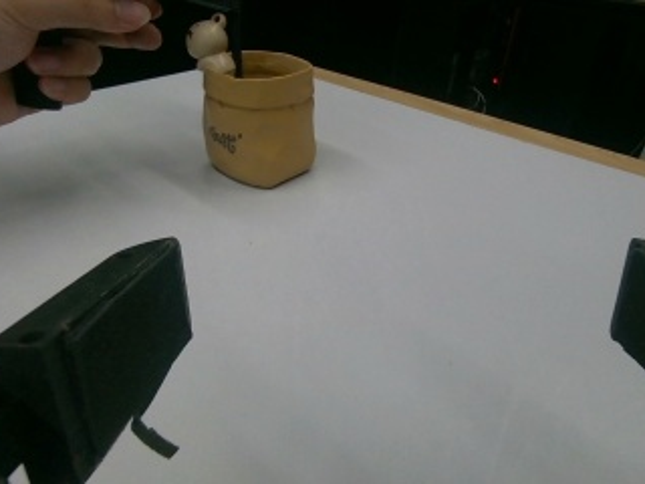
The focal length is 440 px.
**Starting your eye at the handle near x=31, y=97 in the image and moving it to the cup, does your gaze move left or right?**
right

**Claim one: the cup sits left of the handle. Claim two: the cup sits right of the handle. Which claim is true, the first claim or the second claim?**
the second claim

